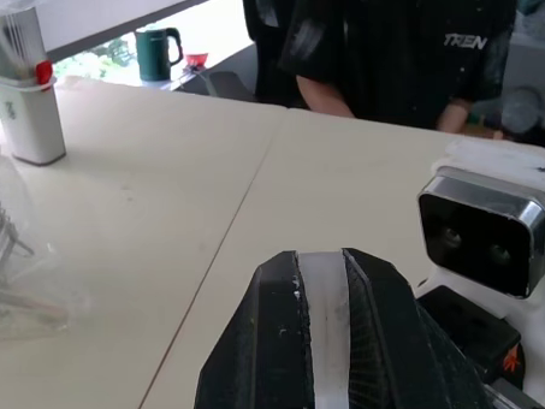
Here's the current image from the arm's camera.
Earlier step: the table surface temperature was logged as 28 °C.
Give me the range from the camera to the green jug near (155, 53). Give it in centimetres.
149.4 cm

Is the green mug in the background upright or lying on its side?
Upright

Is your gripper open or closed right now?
My gripper looks closed, with its jaws together.

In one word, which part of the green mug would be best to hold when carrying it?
Handle

What's the 3D distance the green jug near (155, 53) to the black shirt near (404, 24)? Give it in centimetres.
85.6 cm

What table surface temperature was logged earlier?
The table surface temperature was logged as 28 °C.

